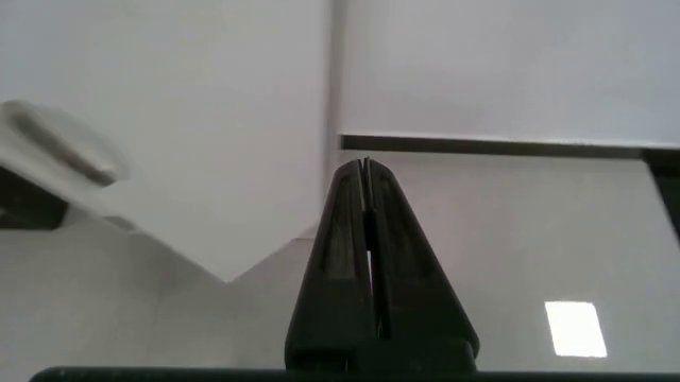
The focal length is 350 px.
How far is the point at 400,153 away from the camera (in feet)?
3.582

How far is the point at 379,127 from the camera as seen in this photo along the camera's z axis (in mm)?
940

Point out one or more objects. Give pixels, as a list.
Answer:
- dark skirting strip [499,145]

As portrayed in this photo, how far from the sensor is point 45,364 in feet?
2.728

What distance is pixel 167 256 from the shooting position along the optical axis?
96.6 cm
